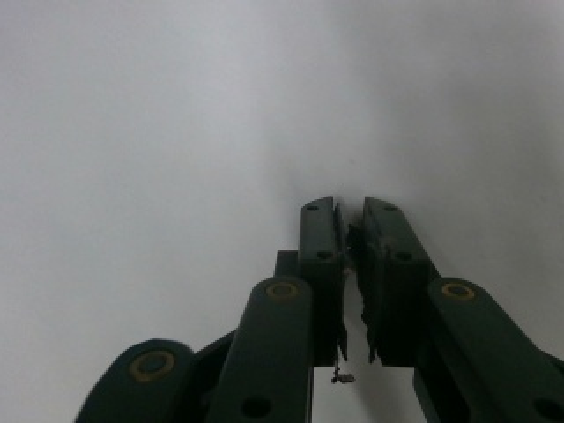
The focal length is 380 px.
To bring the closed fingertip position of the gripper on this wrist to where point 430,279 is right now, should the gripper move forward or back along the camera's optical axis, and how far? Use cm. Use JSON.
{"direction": "back", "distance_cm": 4.1}

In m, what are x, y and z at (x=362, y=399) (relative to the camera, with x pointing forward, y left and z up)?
(0.117, -0.025, -0.058)

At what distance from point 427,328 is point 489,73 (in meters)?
0.07

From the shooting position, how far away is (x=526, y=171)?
0.334ft

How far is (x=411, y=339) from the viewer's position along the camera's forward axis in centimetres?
7.2

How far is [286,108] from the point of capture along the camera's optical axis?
107 mm

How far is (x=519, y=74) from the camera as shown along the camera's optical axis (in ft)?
0.32

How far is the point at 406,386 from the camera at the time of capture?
11.5 centimetres

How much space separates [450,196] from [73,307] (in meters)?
0.12

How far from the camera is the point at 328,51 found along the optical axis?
0.10m

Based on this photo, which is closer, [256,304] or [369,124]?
[256,304]

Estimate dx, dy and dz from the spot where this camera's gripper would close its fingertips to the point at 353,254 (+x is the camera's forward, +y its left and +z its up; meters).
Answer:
(-0.016, -0.001, -0.005)

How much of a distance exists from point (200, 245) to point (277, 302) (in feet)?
0.18

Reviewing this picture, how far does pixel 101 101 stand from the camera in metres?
0.11

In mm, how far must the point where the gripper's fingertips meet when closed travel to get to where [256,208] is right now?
25

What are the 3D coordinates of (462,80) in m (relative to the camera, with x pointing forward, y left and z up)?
(0.101, -0.049, 0.036)

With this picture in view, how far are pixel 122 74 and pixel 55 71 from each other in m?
0.02

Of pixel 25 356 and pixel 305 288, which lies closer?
pixel 305 288

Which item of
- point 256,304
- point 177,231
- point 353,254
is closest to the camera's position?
point 256,304

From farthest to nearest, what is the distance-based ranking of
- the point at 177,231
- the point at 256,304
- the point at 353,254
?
1. the point at 177,231
2. the point at 353,254
3. the point at 256,304

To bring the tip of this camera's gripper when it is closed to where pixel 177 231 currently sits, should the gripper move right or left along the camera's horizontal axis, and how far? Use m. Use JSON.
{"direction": "left", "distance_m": 0.048}

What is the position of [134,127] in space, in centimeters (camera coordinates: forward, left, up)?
(11.3, 4.2, 2.4)

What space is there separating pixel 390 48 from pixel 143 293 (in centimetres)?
10.1

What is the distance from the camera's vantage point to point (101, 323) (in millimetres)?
123

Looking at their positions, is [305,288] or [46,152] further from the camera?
[46,152]

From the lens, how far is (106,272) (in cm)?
12.0

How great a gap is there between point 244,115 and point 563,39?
0.290ft
